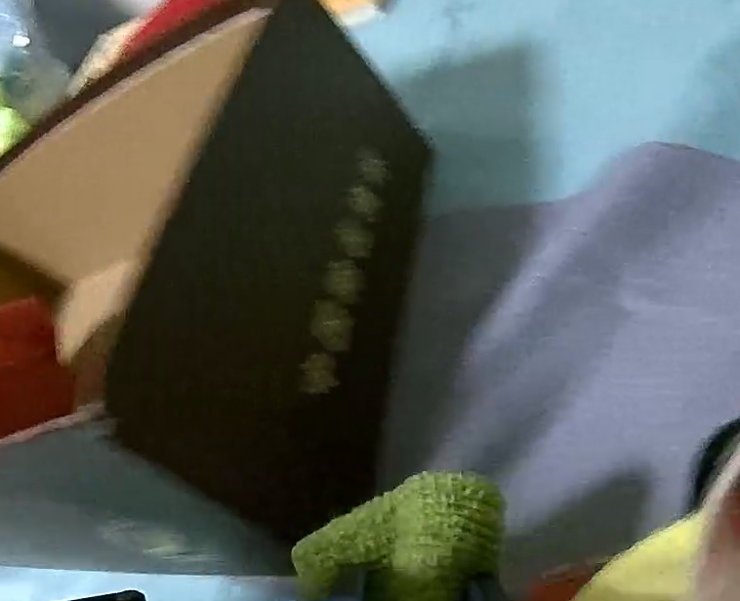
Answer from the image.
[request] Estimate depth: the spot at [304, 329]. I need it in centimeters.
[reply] 22.3
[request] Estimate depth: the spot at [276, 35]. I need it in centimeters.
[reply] 24.1
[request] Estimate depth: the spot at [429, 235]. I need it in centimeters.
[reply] 29.6
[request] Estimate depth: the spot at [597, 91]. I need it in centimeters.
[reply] 28.7
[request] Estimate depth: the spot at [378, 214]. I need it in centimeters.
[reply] 27.4
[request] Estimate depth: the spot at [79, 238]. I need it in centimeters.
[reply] 43.2
